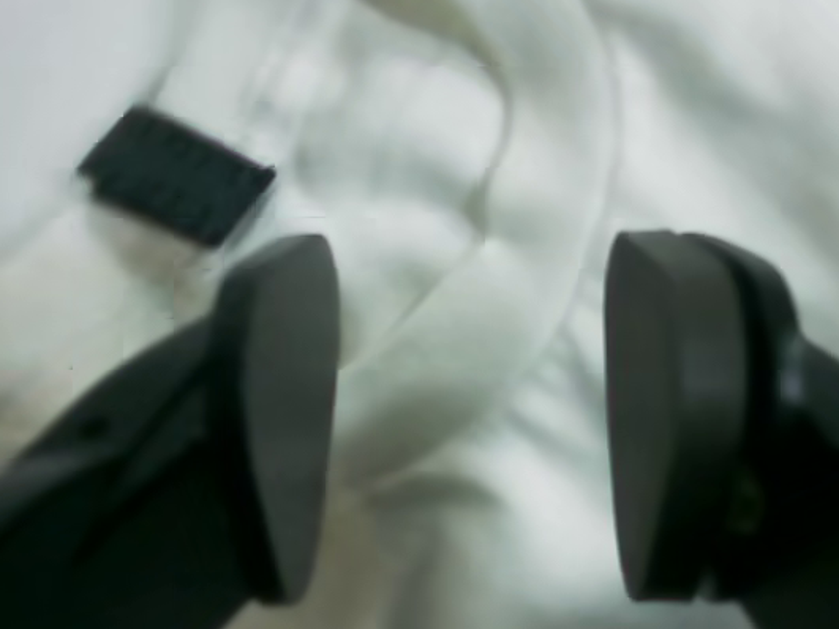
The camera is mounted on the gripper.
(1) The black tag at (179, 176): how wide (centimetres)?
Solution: 2.6 centimetres.
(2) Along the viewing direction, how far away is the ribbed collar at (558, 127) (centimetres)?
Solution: 19.8 centimetres.
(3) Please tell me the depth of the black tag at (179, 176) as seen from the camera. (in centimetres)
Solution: 21.4 centimetres.
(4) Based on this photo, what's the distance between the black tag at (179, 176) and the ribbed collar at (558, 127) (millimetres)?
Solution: 95 millimetres.
